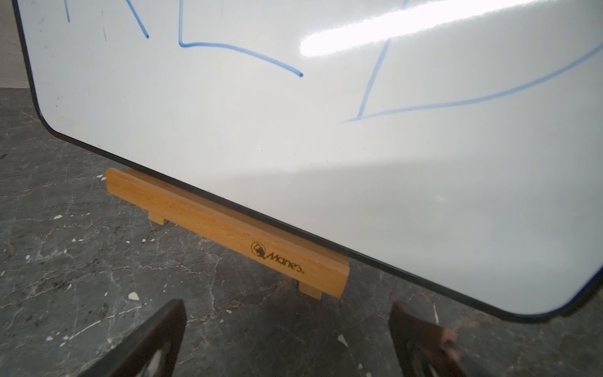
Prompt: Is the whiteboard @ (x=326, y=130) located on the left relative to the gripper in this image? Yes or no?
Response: no

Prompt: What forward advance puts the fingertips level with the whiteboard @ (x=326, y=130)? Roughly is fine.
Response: Still 5 cm.

